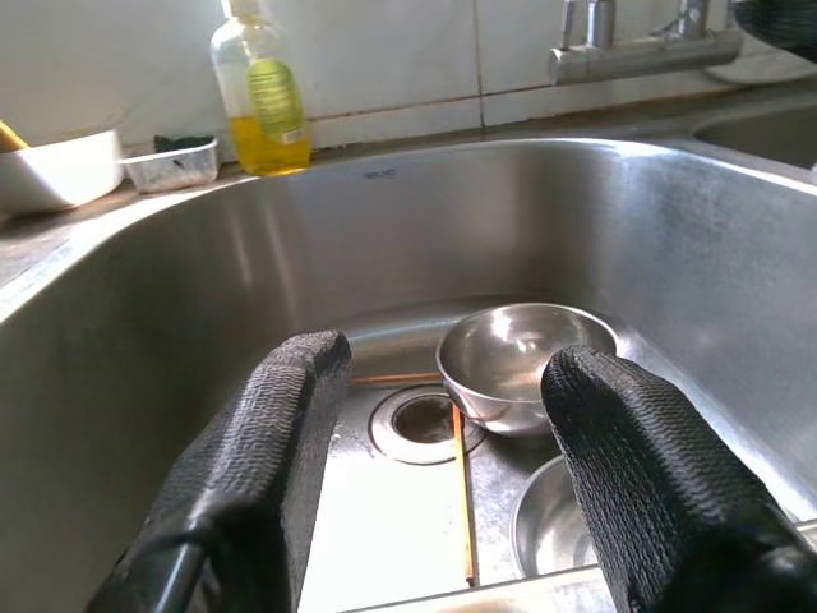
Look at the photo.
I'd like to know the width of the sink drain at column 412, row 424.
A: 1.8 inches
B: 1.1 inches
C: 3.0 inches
C: 3.0 inches
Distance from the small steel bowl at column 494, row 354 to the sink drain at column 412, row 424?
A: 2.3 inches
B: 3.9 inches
B: 3.9 inches
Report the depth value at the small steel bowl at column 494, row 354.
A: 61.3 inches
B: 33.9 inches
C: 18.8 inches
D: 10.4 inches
C: 18.8 inches
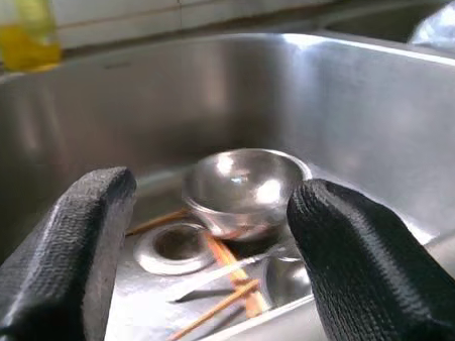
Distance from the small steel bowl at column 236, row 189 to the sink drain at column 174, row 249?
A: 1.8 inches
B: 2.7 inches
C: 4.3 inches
C: 4.3 inches
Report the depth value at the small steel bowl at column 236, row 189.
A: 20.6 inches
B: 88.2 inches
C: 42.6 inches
A: 20.6 inches
